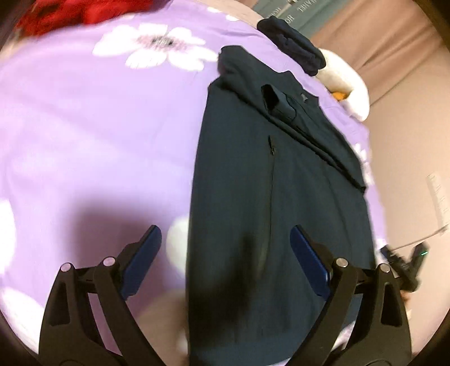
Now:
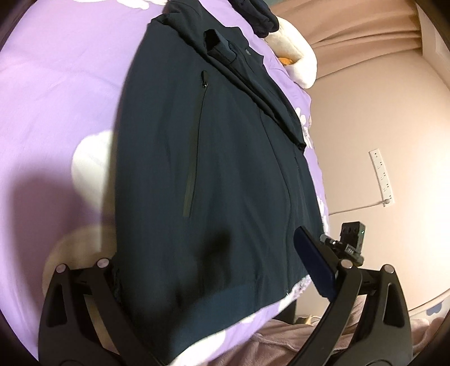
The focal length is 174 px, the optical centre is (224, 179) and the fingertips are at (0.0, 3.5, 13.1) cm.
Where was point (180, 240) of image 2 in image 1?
[253, 298]
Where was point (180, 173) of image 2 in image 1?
[257, 243]
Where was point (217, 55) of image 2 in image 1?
[279, 114]
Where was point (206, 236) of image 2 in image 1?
[273, 294]
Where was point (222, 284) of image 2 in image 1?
[280, 330]
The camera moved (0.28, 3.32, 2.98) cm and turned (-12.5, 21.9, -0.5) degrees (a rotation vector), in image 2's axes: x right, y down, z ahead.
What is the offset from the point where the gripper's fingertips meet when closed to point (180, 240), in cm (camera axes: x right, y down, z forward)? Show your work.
Match in image 1: (253, 298)
Lens distortion: too large to triangulate
Depth ≈ 12.8 cm
Right of the camera ≈ -3.5 cm
Down from the camera ≈ 4.8 cm
Offset = (right, down, depth) - fingertips = (-3.5, 4.8, 12.8) - (0.0, 3.5, 13.1) = (-3.5, 1.3, -0.3) cm
Between the fingers? maybe
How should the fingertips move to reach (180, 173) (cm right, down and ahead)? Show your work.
Match in image 1: (257, 243)
Lens distortion: too large to triangulate
Depth ≈ 14.6 cm
Right of the camera = (x - centre x) · depth / focal length = (180 - 224) · 14.6 / 174 = -3.7 cm
Down from the camera = (y - centre y) · depth / focal length = (173 - 179) · 14.6 / 174 = -0.5 cm
Offset = (right, down, depth) - fingertips = (-3.7, -0.5, 14.6) - (0.0, 3.5, 13.1) = (-3.7, -4.0, 1.5) cm
Between the fingers? no
